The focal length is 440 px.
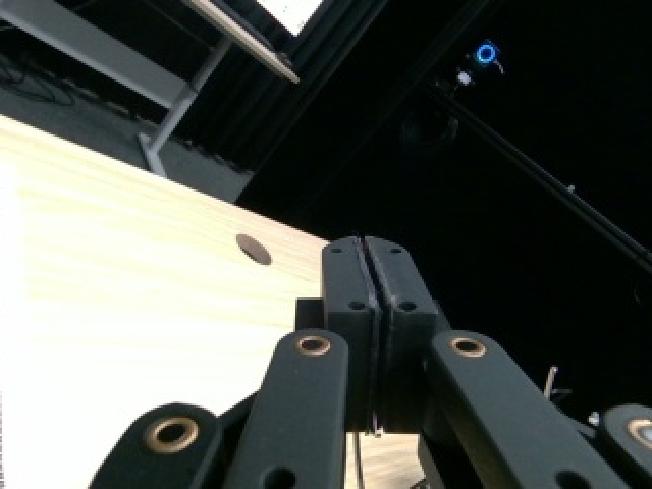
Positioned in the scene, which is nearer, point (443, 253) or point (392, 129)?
point (443, 253)

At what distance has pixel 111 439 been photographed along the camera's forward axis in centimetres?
22.1

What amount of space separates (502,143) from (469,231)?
0.293 meters

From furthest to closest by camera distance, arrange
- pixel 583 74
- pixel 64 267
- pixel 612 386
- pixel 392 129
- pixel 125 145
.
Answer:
1. pixel 125 145
2. pixel 392 129
3. pixel 583 74
4. pixel 612 386
5. pixel 64 267

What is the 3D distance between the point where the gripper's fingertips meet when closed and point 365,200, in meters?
1.658

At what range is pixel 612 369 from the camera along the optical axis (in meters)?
1.143

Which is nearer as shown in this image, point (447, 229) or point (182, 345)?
point (182, 345)

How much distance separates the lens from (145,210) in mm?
405

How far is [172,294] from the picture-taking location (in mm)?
341

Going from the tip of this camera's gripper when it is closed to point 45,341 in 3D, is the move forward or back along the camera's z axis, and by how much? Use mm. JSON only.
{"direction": "forward", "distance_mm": 123}

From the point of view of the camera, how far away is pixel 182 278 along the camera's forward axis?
365mm

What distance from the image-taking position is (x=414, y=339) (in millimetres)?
80

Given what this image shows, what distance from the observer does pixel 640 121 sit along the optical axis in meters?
1.205

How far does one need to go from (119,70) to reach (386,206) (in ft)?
4.026

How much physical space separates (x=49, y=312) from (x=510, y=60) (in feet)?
5.203

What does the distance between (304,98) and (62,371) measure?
2.508 meters

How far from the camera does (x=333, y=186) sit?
1718mm

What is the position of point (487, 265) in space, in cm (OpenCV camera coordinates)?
(51.1, 6.8, 140.0)

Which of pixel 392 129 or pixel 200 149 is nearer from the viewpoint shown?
pixel 392 129

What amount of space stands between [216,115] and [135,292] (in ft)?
7.518

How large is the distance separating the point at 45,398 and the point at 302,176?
1.542m

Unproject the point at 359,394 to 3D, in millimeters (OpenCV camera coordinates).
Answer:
(6, 28, 84)

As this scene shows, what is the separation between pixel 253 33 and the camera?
5.715 ft

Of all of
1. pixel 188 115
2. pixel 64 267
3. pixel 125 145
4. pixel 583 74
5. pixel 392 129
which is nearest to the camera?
pixel 64 267

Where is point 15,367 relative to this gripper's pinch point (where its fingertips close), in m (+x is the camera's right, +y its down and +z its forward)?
(-0.161, 0.053, 0.100)

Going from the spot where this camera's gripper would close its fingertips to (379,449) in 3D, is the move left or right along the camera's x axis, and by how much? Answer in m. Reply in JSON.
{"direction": "right", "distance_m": 0.038}

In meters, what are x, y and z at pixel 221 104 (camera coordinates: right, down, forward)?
(-0.571, -0.759, 2.396)
